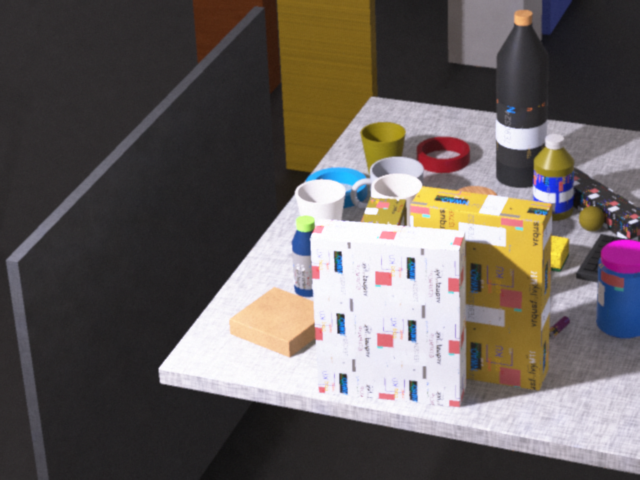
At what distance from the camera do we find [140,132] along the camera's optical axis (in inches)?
126.14

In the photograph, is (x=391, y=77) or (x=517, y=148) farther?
(x=391, y=77)

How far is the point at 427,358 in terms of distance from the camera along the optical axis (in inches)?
107.00

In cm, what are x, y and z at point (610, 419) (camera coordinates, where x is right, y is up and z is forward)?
(41.5, -25.7, 270.9)

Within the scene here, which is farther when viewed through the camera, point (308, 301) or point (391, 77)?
point (391, 77)

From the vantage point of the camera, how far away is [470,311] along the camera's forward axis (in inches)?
108.13

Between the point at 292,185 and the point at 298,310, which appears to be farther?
the point at 292,185

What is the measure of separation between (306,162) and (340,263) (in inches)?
81.14

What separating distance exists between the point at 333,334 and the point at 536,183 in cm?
61.1

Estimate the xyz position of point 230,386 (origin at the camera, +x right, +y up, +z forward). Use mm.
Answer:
(-134, -219, 2836)

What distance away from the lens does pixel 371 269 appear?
104.84 inches

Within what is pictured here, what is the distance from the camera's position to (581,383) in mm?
2788

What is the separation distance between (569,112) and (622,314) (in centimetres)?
215.7

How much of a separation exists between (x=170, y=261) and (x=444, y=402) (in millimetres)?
807

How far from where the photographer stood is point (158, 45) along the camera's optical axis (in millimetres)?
5426

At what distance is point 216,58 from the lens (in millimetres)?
3451

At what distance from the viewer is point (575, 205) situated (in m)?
3.229
